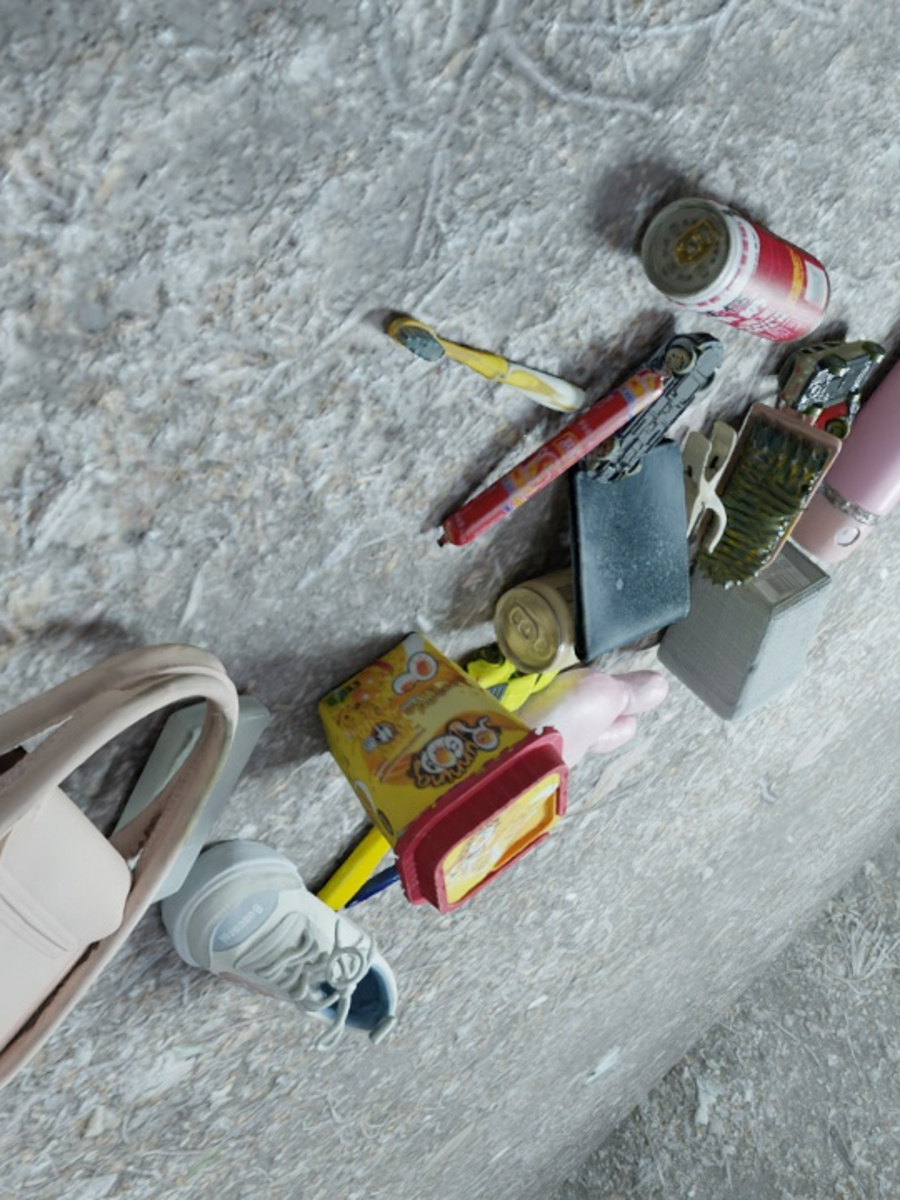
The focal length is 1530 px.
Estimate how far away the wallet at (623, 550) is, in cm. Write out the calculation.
Edges: (582, 468), (589, 662)
Real size across the line of sight: about 11.8 cm
Size in pixels = sqrt((589 - 582)^2 + (662 - 468)^2) = 194 px
Depth = focal length * real size / size in pixels = 1530 * 11.8 / 194 = 93.1 cm
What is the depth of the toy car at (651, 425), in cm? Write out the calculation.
Edges: (710, 334), (590, 475)
Real size across the line of sight: about 10.4 cm
Size in pixels = sqrt((710 - 590)^2 + (475 - 334)^2) = 185 px
Depth = focal length * real size / size in pixels = 1530 * 10.4 / 185 = 86.0 cm
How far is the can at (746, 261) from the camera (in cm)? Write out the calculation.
Edges: (643, 233), (829, 301)
Real size across the line of sight: about 10.3 cm
Size in pixels = sqrt((829 - 643)^2 + (301 - 233)^2) = 198 px
Depth = focal length * real size / size in pixels = 1530 * 10.3 / 198 = 79.6 cm
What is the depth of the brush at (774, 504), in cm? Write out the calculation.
Edges: (801, 417), (710, 579)
Real size across the line of sight: about 12.7 cm
Size in pixels = sqrt((801 - 710)^2 + (579 - 417)^2) = 186 px
Depth = focal length * real size / size in pixels = 1530 * 12.7 / 186 = 104.5 cm
